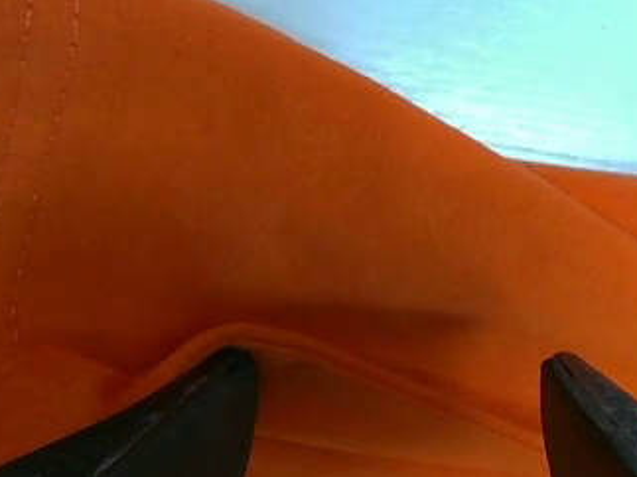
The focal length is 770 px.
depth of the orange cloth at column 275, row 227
About 14.2cm from the camera.
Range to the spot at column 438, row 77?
Depth: 15.0cm.
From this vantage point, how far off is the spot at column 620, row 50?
Depth: 15.9cm.
